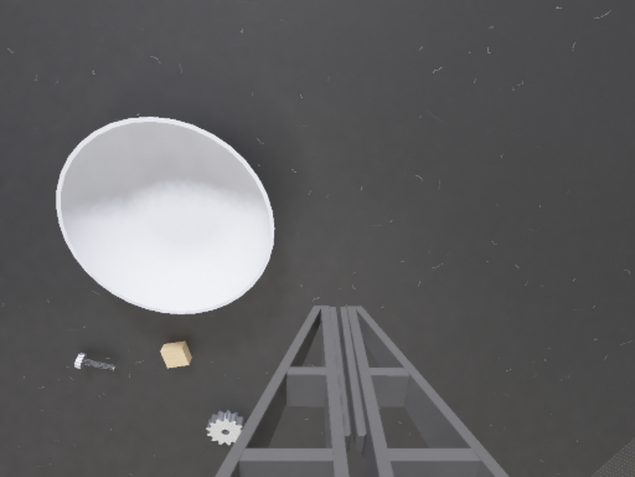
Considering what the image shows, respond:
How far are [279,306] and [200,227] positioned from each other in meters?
0.105

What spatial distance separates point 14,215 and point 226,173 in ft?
0.617

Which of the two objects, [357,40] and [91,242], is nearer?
[357,40]

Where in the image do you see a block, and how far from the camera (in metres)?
(176, 354), 0.408 metres

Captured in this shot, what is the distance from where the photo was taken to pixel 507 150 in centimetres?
33.3

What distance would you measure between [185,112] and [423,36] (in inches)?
7.16

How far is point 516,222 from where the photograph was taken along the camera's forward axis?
360 millimetres

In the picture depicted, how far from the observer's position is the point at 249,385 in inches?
17.36

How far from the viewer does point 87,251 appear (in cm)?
33.4

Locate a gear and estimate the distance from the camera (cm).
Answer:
[225,426], 45.1 cm

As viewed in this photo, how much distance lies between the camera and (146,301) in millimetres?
350

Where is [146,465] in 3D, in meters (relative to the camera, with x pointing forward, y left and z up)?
(0.495, 0.201, -0.266)

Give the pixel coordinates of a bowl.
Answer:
(165,215)

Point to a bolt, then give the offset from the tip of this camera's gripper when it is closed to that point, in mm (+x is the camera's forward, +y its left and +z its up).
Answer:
(92, 363), offset (311, 227, -104)

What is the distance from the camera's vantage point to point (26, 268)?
377 mm

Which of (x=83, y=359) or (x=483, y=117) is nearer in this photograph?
(x=483, y=117)

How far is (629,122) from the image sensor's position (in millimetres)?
323

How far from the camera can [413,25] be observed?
293 millimetres

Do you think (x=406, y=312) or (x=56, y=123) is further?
(x=406, y=312)

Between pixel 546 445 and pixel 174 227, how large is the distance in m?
0.474

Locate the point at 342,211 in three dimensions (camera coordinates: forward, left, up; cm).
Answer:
(35.5, -2.1, 2.2)
